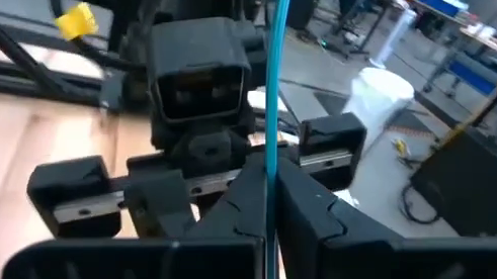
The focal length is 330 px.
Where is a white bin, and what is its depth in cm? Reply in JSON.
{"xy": [381, 96], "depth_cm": 213.9}
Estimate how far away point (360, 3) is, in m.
4.540
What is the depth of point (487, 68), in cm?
372.2
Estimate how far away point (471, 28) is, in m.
4.090
